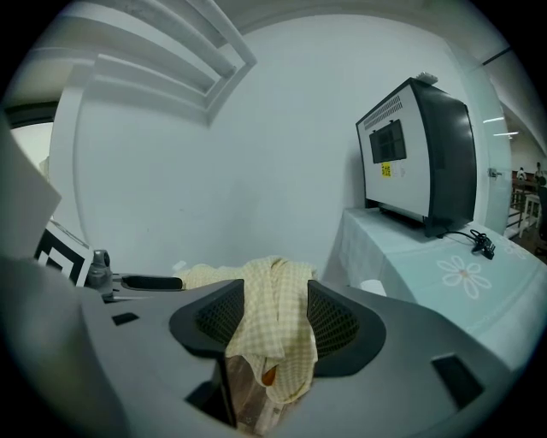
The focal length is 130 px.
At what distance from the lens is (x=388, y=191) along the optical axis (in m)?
0.411

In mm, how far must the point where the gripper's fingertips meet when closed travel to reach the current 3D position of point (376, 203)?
706

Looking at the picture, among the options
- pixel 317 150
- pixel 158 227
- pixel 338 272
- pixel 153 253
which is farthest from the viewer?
pixel 338 272

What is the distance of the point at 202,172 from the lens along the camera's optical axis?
0.893 m

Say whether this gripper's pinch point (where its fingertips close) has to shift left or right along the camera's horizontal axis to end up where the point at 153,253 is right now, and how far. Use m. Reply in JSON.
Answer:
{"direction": "left", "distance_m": 0.617}

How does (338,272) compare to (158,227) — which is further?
(338,272)

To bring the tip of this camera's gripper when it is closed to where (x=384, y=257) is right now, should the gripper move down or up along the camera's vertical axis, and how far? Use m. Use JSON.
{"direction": "down", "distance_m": 0.052}

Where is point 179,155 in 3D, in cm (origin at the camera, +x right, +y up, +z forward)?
(-61.2, 42.4, 70.7)

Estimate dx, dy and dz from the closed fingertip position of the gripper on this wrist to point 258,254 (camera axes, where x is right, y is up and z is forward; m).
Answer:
(-0.107, -0.260, 0.994)

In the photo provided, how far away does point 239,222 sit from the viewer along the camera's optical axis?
3.504 ft

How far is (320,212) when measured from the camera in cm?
84.2

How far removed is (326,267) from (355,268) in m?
0.442

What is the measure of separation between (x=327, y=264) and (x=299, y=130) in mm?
984

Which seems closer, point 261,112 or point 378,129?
point 378,129

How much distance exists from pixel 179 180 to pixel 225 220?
0.489 meters

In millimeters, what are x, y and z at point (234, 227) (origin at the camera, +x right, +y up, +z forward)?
(-321, -74, 1098)

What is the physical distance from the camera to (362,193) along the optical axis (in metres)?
0.720

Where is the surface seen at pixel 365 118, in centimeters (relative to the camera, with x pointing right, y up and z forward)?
(42.9, 45.9, 42.5)

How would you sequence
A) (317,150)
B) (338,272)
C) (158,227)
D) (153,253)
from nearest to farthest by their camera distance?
1. (153,253)
2. (158,227)
3. (317,150)
4. (338,272)

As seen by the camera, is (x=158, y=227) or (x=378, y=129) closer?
(x=378, y=129)

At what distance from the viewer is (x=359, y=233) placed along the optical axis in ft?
1.614

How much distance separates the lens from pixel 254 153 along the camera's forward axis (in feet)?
2.851

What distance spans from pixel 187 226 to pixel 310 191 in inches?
33.10

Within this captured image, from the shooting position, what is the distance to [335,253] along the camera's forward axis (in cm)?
88.7

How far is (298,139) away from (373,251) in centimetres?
75.9

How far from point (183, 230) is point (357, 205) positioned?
1.129 metres

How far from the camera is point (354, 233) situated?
56.2cm
